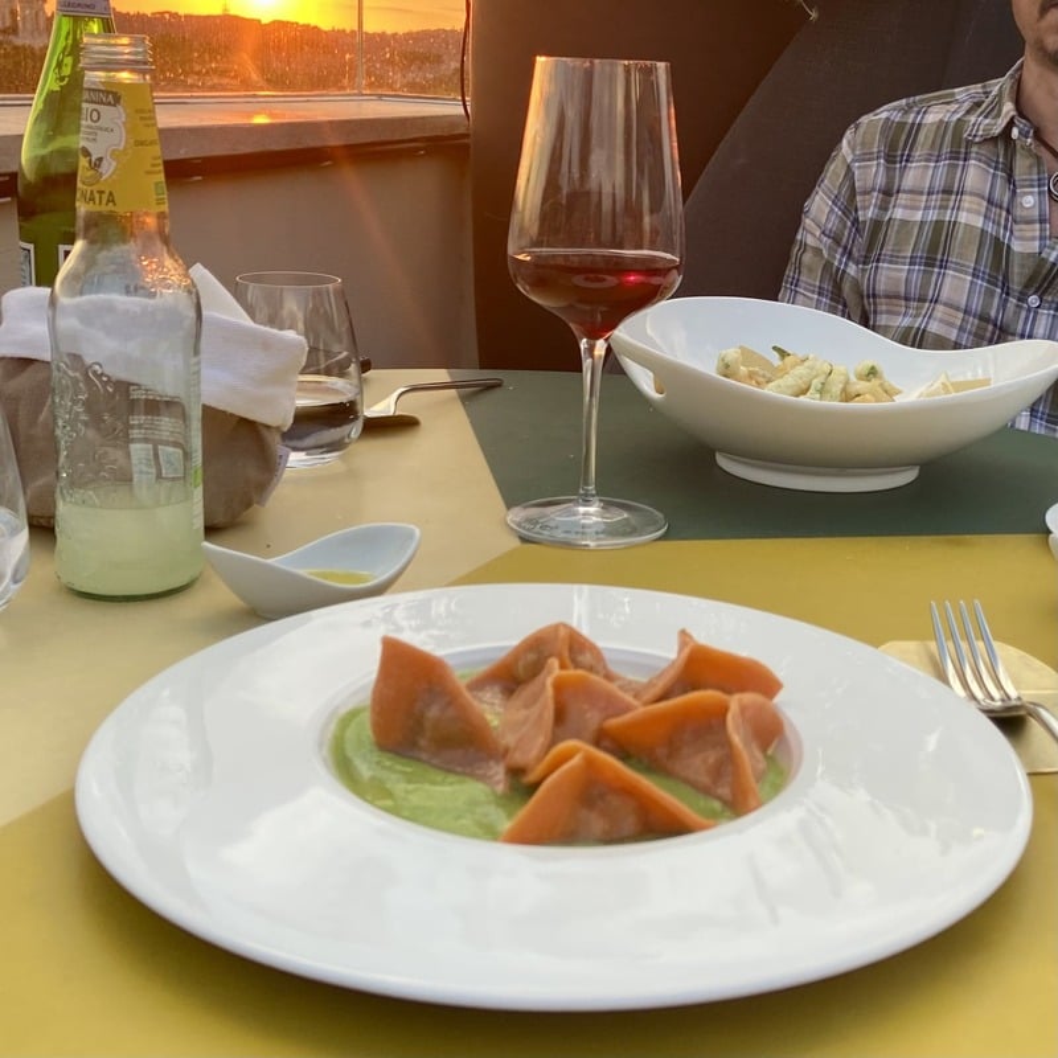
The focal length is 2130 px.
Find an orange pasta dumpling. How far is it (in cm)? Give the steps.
Pixel: (595, 803)
Endpoints: (529, 798), (712, 824)
Size in pixels = sqrt((712 - 529)**2 + (824 - 798)**2) = 185 px
Physical size ~ 5.6 cm
Depth = focal length * physical size / size in pixels = 2130 * 5.6 / 185 = 64.5 cm
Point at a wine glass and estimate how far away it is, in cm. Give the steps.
Pixel: (594, 246)
Endpoints: (586, 544), (602, 60)
Size in pixels = sqrt((602 - 586)**2 + (544 - 60)**2) = 484 px
Physical size ~ 22.1 cm
Depth = focal length * physical size / size in pixels = 2130 * 22.1 / 484 = 97.3 cm
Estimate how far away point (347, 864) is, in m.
0.625
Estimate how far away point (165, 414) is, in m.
0.879
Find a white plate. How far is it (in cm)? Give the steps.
Pixel: (527, 909)
Endpoints: (77, 803), (1022, 829)
Size in pixels = sqrt((1022 - 77)**2 + (829 - 803)**2) = 945 px
Physical size ~ 28.3 cm
Depth = focal length * physical size / size in pixels = 2130 * 28.3 / 945 = 63.8 cm
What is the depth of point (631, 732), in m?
0.682
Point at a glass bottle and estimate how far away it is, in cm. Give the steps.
Pixel: (123, 352)
Endpoints: (119, 35), (131, 598)
Size in pixels = sqrt((131 - 119)**2 + (598 - 35)**2) = 563 px
Physical size ~ 23.1 cm
Depth = focal length * physical size / size in pixels = 2130 * 23.1 / 563 = 87.4 cm
